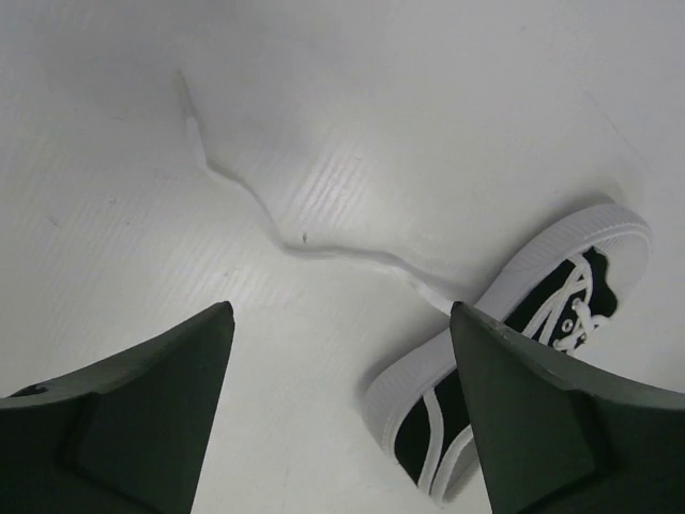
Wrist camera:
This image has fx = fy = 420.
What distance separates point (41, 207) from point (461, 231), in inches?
About 9.6 inches, straight-line.
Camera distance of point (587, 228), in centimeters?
27.3 centimeters from the camera.
